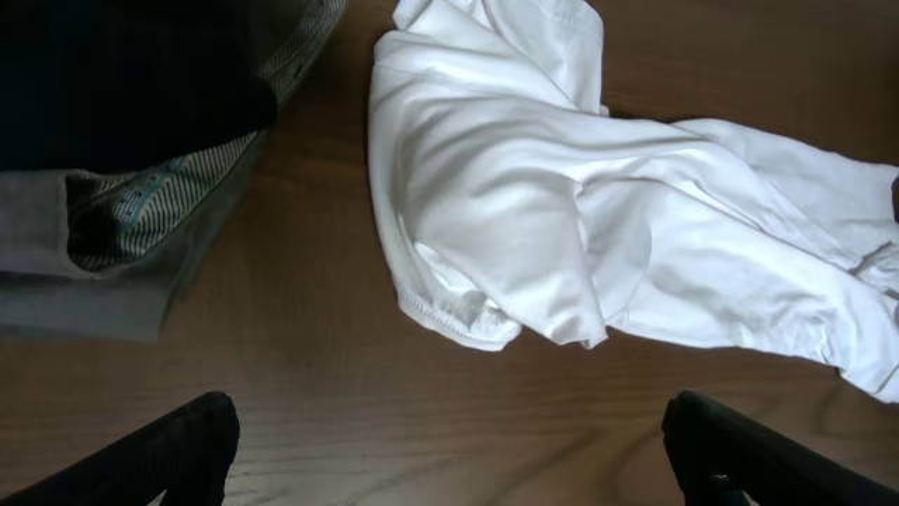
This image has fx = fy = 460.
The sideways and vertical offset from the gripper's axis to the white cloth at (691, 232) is 19.4 cm right and 7.5 cm down.
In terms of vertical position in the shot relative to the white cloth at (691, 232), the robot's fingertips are further down.
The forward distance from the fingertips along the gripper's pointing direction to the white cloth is 26.9 cm.
